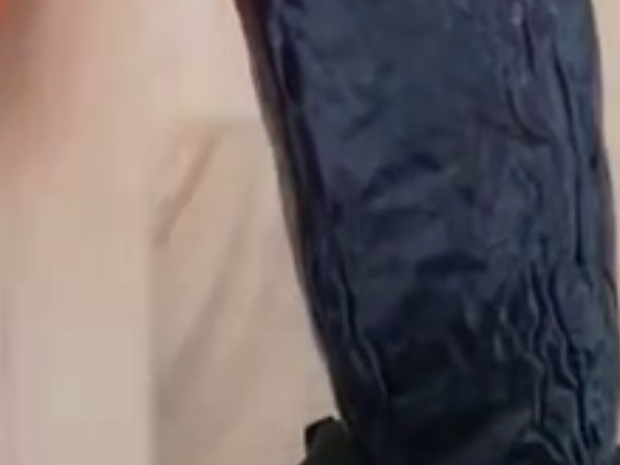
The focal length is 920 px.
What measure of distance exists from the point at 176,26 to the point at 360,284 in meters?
0.14

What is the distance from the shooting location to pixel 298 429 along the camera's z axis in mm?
177

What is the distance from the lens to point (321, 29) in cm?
8.3

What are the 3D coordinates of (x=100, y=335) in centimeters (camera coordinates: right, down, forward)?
(-4.1, 2.1, 18.6)

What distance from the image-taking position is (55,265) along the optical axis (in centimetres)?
19.1

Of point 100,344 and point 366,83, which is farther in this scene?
point 100,344

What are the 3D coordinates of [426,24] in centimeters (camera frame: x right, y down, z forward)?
(1.0, -1.8, 8.2)

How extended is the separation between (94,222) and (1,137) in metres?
0.03

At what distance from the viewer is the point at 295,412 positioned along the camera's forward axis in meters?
0.18

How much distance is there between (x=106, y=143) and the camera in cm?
19.8

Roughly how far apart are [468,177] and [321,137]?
0.01 m

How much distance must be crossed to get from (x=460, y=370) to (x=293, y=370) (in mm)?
101

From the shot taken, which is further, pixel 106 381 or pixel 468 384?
pixel 106 381

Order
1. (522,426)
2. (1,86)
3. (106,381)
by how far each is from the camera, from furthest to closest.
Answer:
(1,86) → (106,381) → (522,426)

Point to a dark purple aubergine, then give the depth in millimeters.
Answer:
(440, 211), 82 millimeters

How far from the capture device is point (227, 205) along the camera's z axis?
0.19 meters

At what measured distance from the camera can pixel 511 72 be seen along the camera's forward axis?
8.2cm

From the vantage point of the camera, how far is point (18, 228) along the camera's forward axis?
0.20 metres
